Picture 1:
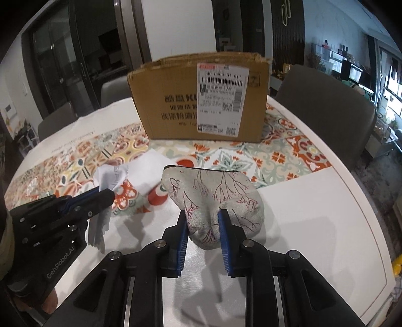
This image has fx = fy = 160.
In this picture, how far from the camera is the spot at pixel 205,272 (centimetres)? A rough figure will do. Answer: Roughly 14 cm from the viewpoint.
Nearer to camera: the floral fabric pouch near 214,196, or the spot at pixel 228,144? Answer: The floral fabric pouch near 214,196 is closer.
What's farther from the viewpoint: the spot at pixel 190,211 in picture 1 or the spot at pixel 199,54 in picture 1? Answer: The spot at pixel 199,54 in picture 1 is the more distant one.
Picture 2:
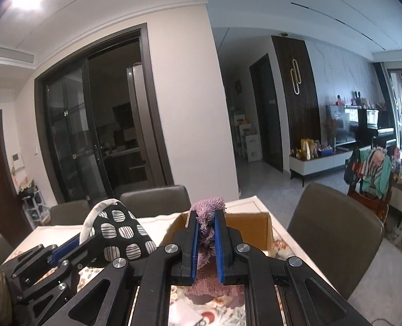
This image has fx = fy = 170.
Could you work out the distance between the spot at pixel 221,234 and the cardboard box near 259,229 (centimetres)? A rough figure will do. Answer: My estimate is 33 cm.
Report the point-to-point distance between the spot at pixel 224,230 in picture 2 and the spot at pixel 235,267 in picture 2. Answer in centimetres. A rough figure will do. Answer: I get 3 cm.
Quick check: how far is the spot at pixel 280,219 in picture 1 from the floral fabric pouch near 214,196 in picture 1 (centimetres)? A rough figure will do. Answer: Roughly 11 cm.
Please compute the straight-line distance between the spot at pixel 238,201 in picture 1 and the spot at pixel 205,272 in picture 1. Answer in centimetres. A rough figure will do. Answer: Roughly 9 cm in a straight line.
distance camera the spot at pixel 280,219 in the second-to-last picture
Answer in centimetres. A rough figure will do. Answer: Approximately 17 cm.
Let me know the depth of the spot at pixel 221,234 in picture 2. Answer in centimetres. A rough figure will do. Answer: The depth is 10 cm.
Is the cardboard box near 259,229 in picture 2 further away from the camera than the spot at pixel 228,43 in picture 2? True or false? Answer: False
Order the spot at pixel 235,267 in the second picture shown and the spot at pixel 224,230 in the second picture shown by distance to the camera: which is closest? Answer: the spot at pixel 235,267 in the second picture shown
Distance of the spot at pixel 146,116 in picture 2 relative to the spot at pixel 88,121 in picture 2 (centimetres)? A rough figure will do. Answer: I get 63 cm.
